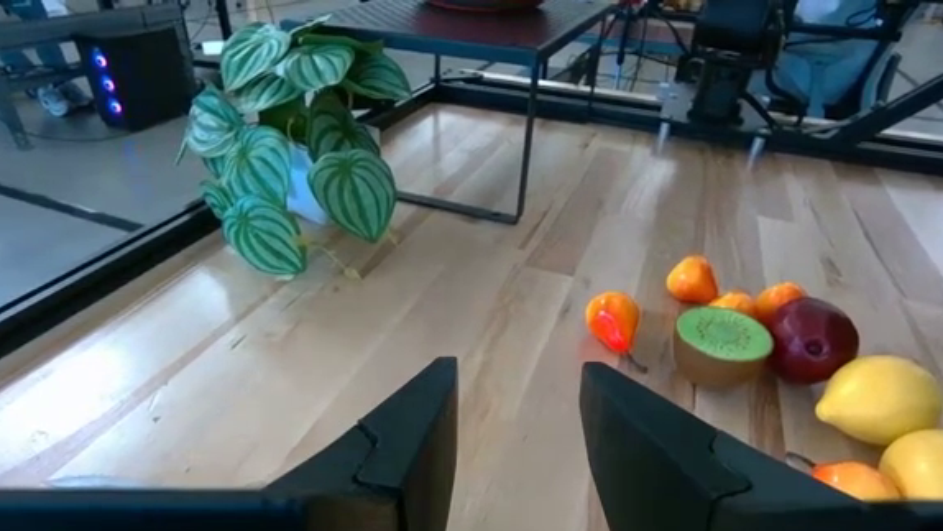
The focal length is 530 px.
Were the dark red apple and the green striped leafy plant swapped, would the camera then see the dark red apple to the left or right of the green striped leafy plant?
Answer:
Left
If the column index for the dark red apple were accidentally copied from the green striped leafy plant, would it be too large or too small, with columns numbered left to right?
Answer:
Too small
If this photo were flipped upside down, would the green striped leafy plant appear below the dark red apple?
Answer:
Yes
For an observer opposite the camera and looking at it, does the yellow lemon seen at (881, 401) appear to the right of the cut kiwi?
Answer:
No
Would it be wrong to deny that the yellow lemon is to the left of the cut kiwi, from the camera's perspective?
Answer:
No
